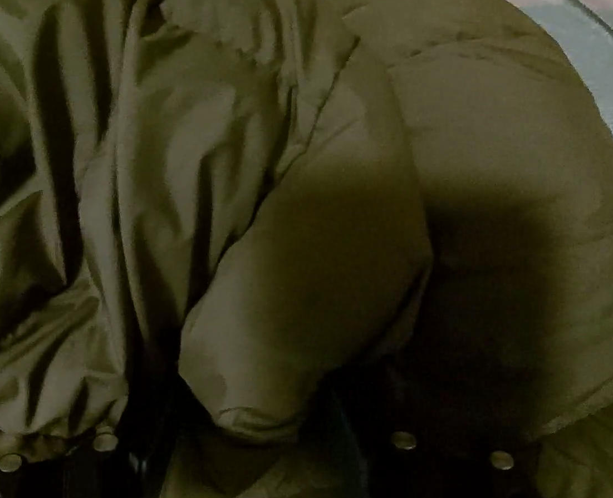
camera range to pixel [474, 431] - 10.5 centimetres
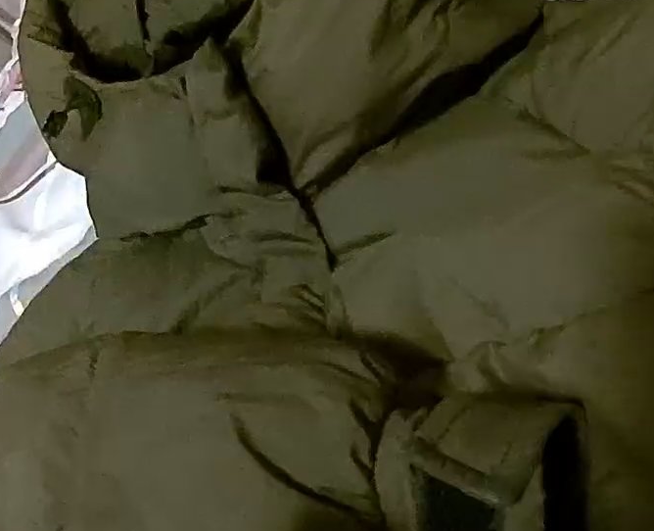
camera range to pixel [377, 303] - 23.0 centimetres
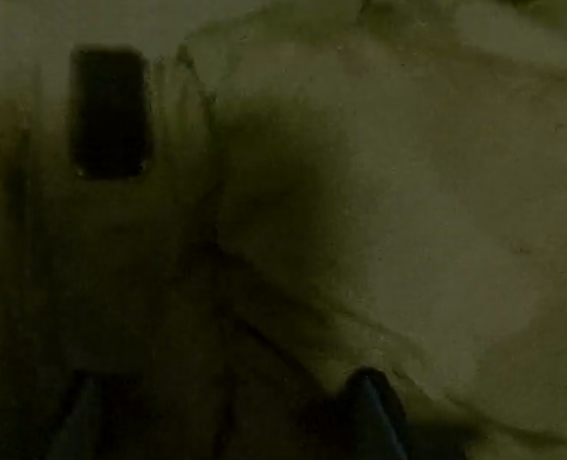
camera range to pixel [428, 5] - 20.7 centimetres
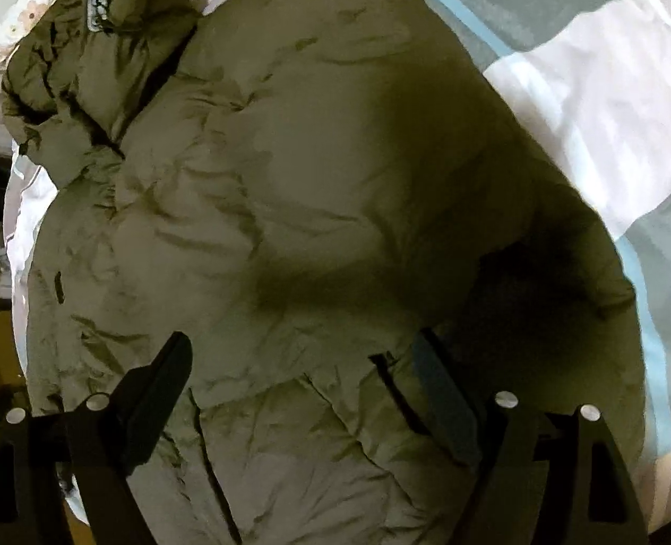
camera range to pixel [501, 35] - 14.6 centimetres
